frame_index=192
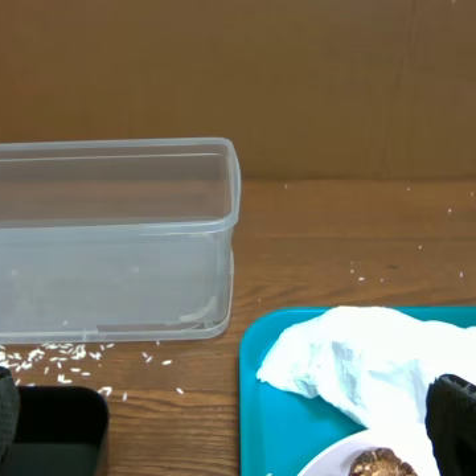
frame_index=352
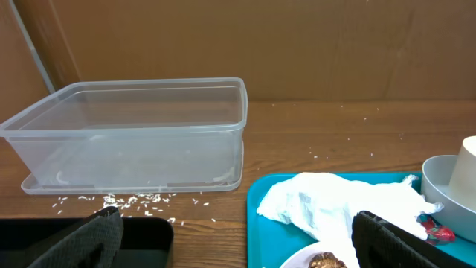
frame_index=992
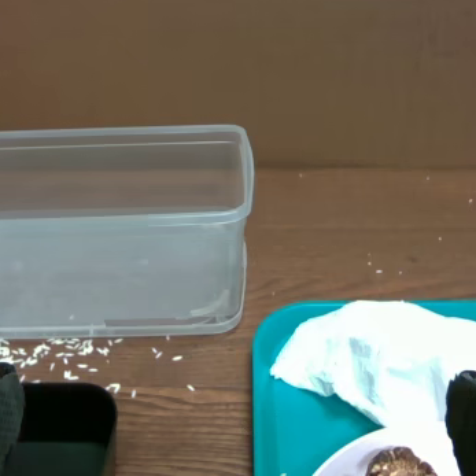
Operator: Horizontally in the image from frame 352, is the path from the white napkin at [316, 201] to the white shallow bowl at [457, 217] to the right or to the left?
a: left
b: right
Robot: b
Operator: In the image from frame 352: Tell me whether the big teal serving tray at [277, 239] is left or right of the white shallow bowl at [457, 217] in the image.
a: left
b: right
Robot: a
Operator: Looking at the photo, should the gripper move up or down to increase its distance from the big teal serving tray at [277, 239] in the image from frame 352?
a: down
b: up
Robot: b
